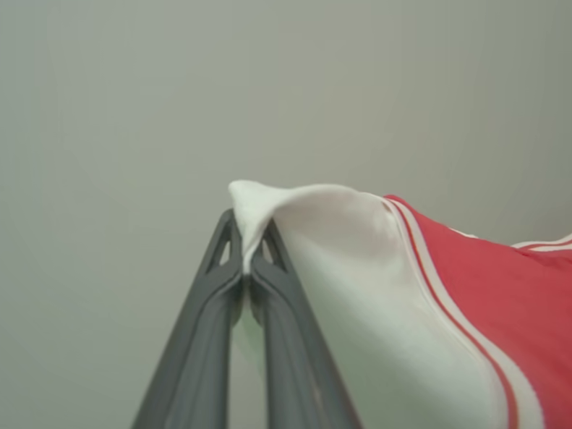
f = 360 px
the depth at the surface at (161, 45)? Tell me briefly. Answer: It's 13 in away.
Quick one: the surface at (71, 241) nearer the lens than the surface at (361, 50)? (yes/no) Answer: yes
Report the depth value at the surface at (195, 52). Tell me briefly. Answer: Roughly 14 in from the viewpoint.
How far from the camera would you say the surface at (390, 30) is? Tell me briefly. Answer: Its depth is about 17 in.
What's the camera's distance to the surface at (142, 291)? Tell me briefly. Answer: Somewhere near 16 in.
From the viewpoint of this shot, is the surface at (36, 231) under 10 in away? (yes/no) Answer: no
